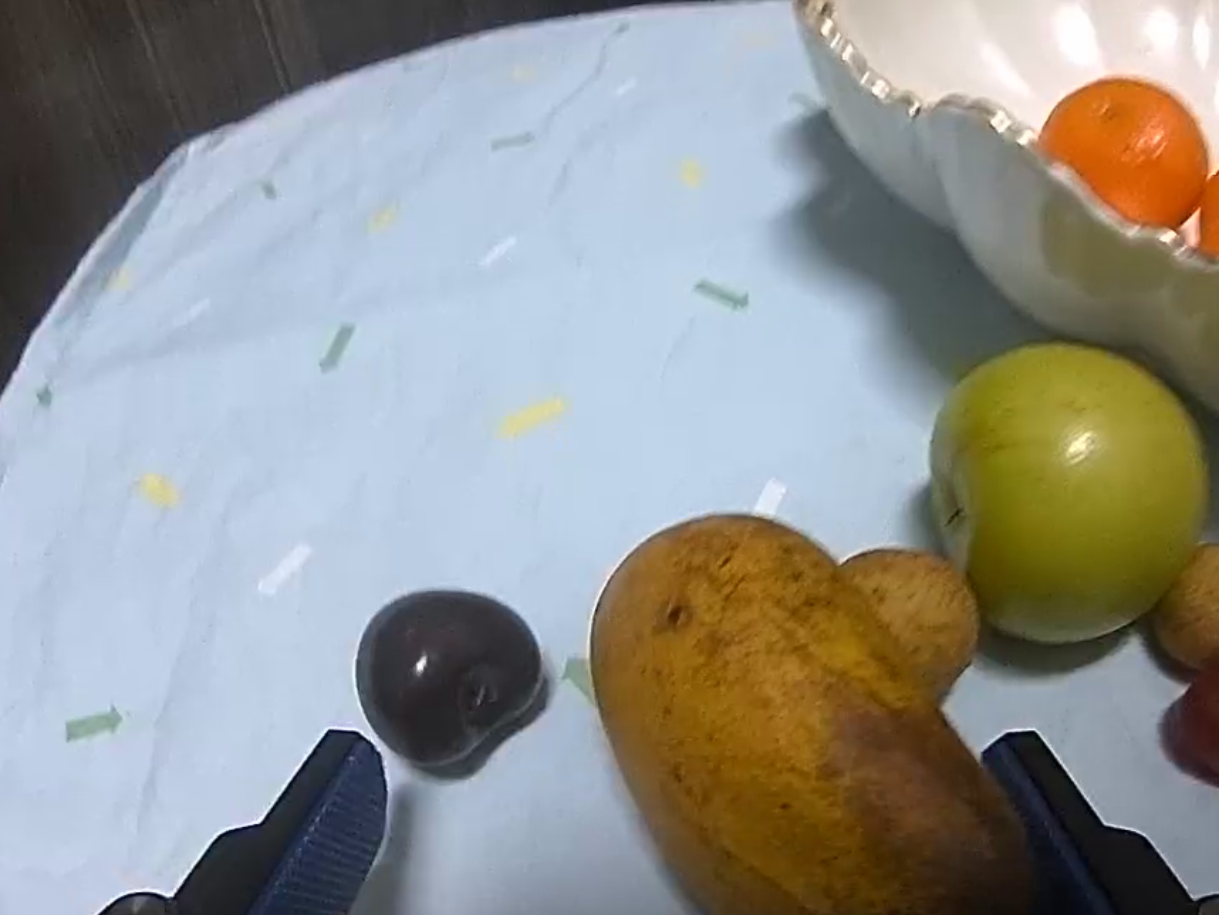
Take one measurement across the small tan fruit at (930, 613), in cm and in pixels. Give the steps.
True span ≈ 2.3 cm
Endpoints: (879, 548), (970, 665)
Span in the image = sqrt((970 - 879)^2 + (665 - 548)^2) = 148 px
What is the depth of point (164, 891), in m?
0.12
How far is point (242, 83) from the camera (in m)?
0.37
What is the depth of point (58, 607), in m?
0.16
